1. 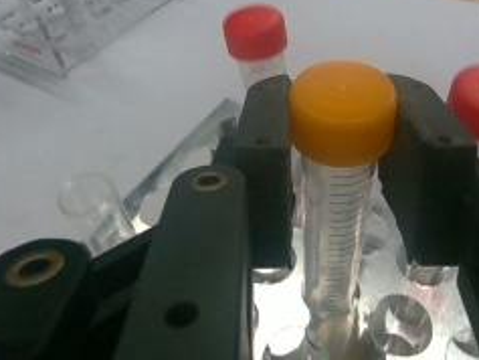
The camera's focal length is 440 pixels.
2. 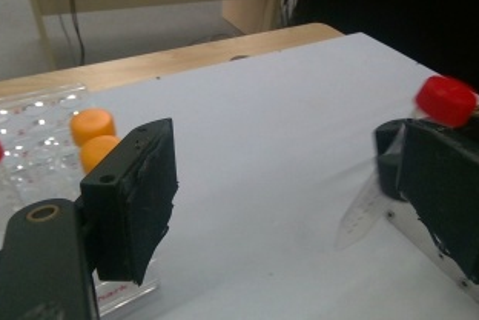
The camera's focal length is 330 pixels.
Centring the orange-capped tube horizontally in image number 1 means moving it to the left.
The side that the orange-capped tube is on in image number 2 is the left.
